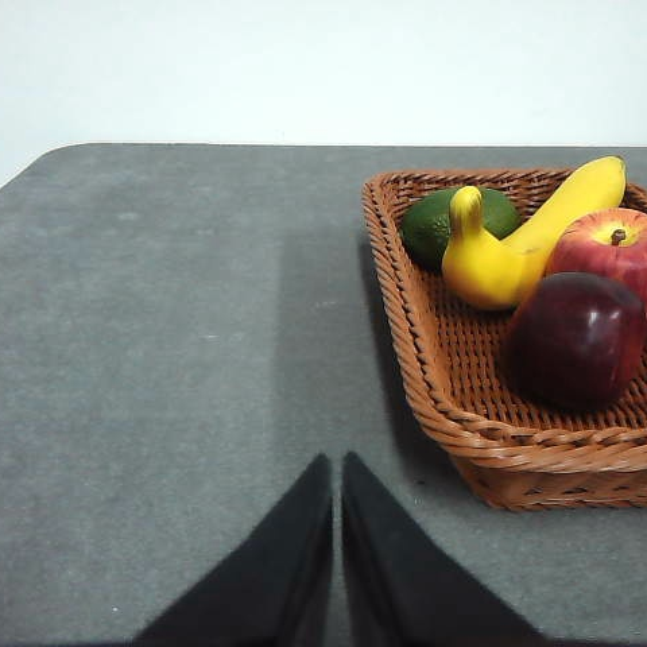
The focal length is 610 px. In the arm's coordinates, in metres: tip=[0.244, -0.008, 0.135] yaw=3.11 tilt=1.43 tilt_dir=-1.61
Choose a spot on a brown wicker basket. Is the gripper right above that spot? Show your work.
Brown wicker basket: pixel (530, 437)
Going straight down, the gripper lands: below the image
Error right in the image ≈ 0.067 m
Error up in the image ≈ 0.075 m
Image right, in the arm's axes = (cos(yaw), sin(yaw)) = (cos(3.11), sin(3.11)) = (-1.000, 0.032)
Image up, in the arm's axes = (-sin(yaw), cos(yaw)) = (-0.032, -1.000)
Move = error right × image right + error up × image up = 0.067 × (-1.000, 0.032) + 0.075 × (-0.032, -1.000) = (-0.069, -0.073) m
Goal = tip + move = (0.244, -0.008) + (-0.069, -0.073) = (0.175, -0.081) m
Length of the move = √((-0.069)² + (-0.073)²) = 0.100 m
Lined up (within 0.02 m)? 0.100 ≥ 0.02, so no
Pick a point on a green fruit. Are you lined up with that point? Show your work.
Green fruit: pixel (436, 223)
Going straight down, the gripper lands: below the image
Error right in the image ≈ 0.064 m
Error up in the image ≈ 0.288 m
Image right, in the arm's axes = (cos(yaw), sin(yaw)) = (cos(3.11), sin(3.11)) = (-1.000, 0.032)
Image up, in the arm's axes = (-sin(yaw), cos(yaw)) = (-0.032, -1.000)
Move = error right × image right + error up × image up = 0.064 × (-1.000, 0.032) + 0.288 × (-0.032, -1.000) = (-0.073, -0.286) m
Goal = tip + move = (0.244, -0.008) + (-0.073, -0.286) = (0.171, -0.294) m
Length of the move = √((-0.073)² + (-0.286)²) = 0.295 m
Lined up (within 0.02 m)? 0.295 ≥ 0.02, so no
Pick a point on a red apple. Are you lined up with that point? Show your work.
Red apple: pixel (618, 258)
Going straight down, the gripper lands: below the image
Error right in the image ≈ 0.143 m
Error up in the image ≈ 0.198 m
Image right, in the arm's axes = (cos(yaw), sin(yaw)) = (cos(3.11), sin(3.11)) = (-1.000, 0.032)
Image up, in the arm's axes = (-sin(yaw), cos(yaw)) = (-0.032, -1.000)
Move = error right × image right + error up × image up = 0.143 × (-1.000, 0.032) + 0.198 × (-0.032, -1.000) = (-0.149, -0.193) m
Goal = tip + move = (0.244, -0.008) + (-0.149, -0.193) = (0.095, -0.201) m
Length of the move = √((-0.149)² + (-0.193)²) = 0.244 m
Lined up (within 0.02 m)? 0.244 ≥ 0.02, so no
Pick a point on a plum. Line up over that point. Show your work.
Plum: pixel (573, 339)
Going straight down, the gripper lands: below the image
Error right in the image ≈ 0.106 m
Error up in the image ≈ 0.147 m
Image right, in the arm's axes = (cos(yaw), sin(yaw)) = (cos(3.11), sin(3.11)) = (-1.000, 0.032)
Image up, in the arm's axes = (-sin(yaw), cos(yaw)) = (-0.032, -1.000)
Move = error right × image right + error up × image up = 0.106 × (-1.000, 0.032) + 0.147 × (-0.032, -1.000) = (-0.111, -0.144) m
Goal = tip + move = (0.244, -0.008) + (-0.111, -0.144) = (0.133, -0.152) m
Length of the move = √((-0.111)² + (-0.144)²) = 0.182 m
Lined up before the move (within 0.02 m)? 0.182 ≥ 0.02, so no
